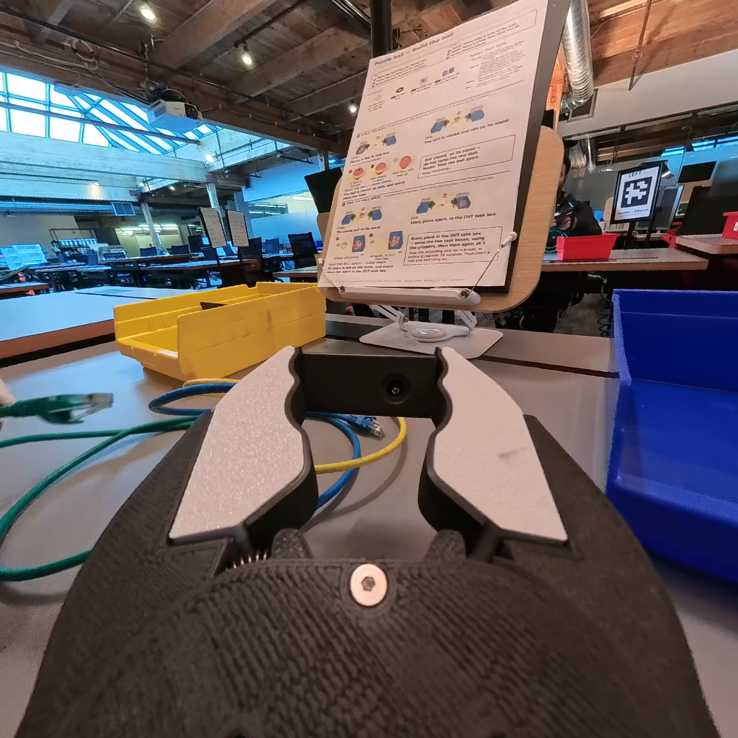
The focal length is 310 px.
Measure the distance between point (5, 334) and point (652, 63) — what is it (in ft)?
25.843

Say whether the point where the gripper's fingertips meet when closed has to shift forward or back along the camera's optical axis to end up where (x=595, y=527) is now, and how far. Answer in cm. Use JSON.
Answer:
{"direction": "back", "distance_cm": 8.2}

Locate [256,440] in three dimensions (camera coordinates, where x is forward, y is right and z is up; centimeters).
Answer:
(8.1, -3.0, -1.9)

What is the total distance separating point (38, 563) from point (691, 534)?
14.38 inches

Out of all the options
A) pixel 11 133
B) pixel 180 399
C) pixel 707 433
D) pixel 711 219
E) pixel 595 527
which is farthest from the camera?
pixel 11 133

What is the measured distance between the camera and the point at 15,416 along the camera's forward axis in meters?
0.152

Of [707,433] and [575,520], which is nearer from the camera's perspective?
[575,520]

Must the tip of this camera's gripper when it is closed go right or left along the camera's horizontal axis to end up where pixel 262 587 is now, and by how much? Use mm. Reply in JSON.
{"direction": "left", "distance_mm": 17}

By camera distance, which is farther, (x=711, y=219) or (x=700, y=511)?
(x=711, y=219)

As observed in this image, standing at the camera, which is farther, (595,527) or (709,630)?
(709,630)

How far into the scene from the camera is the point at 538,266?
36.4cm

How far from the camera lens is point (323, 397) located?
12.3 centimetres

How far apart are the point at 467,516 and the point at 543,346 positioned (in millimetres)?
495

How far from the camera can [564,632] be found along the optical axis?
0.148 feet

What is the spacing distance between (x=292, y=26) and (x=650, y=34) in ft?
15.696

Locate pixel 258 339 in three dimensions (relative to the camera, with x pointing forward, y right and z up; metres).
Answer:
(0.488, -0.174, 0.046)

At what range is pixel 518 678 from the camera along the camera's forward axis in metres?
0.041

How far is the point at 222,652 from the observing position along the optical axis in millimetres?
43

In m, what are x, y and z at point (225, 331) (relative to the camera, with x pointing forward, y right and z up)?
(0.436, -0.202, 0.052)

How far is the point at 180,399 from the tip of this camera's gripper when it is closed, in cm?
35.0

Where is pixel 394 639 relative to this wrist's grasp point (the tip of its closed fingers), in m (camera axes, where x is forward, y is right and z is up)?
(-0.100, 0.004, -0.046)

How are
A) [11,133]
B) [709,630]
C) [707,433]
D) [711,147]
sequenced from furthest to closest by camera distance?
1. [711,147]
2. [11,133]
3. [707,433]
4. [709,630]

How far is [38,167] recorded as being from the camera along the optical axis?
4.913 metres

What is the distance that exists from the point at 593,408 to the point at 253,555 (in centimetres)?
35.7

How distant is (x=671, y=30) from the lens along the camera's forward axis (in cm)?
411.0

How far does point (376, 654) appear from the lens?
43mm

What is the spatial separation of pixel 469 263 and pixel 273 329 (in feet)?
1.032
